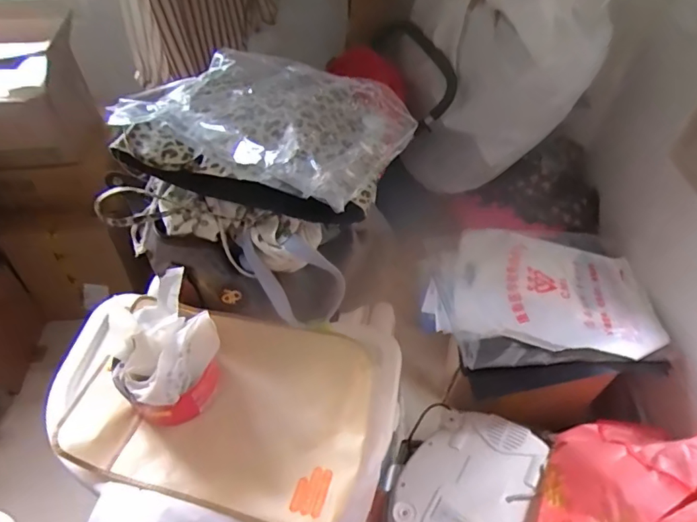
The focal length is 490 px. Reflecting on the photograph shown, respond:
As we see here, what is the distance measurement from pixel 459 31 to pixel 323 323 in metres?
0.766

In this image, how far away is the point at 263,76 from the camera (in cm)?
86.2

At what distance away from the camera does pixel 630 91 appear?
1222 millimetres

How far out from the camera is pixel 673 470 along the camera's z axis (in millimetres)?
771

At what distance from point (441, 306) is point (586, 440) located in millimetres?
381

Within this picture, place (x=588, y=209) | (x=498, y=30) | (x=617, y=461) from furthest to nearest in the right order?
(x=588, y=209) → (x=498, y=30) → (x=617, y=461)

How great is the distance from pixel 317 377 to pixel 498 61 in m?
0.790

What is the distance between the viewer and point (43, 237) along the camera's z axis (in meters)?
1.573

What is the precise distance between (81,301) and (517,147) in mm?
1512

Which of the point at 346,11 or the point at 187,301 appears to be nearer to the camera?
the point at 187,301

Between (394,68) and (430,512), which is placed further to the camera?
(394,68)

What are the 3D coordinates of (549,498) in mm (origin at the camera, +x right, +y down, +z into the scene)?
(361, 428, 874)

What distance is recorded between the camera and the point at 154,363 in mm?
644

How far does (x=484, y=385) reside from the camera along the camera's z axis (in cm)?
97.5

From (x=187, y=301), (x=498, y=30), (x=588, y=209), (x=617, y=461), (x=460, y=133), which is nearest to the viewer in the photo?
(x=187, y=301)

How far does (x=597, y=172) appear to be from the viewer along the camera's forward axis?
1.344 meters

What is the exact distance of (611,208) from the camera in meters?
1.279

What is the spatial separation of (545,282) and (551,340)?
0.153 meters

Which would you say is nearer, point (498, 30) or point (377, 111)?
point (377, 111)

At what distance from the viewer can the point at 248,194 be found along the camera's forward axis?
706 millimetres

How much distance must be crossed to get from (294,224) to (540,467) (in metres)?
0.693

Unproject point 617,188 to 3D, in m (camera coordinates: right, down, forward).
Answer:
(0.694, -0.188, 1.254)

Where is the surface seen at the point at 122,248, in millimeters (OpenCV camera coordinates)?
(-754, -41, 1618)
